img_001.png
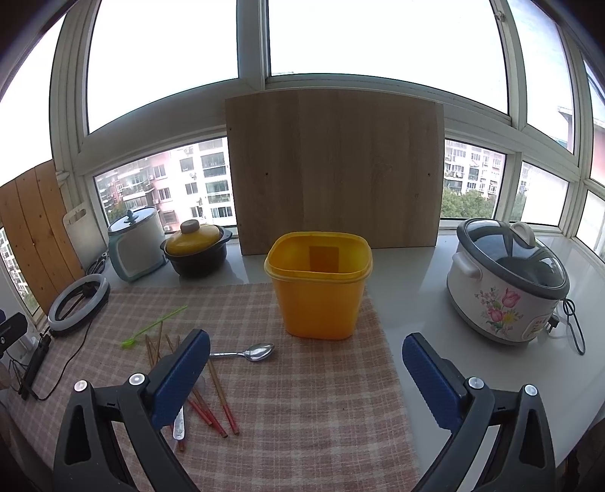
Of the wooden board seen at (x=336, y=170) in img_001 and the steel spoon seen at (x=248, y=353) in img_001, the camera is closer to the steel spoon.
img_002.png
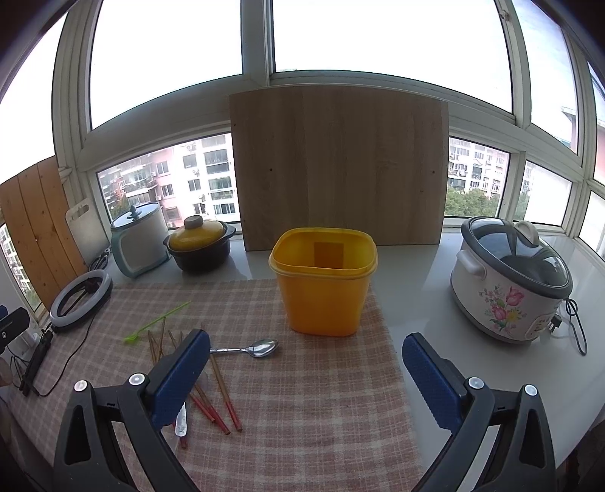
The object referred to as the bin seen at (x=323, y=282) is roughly 0.174 meters long.
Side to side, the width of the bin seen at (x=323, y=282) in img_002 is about 0.122 meters.
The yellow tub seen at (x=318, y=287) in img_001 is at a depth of 0.291 meters.
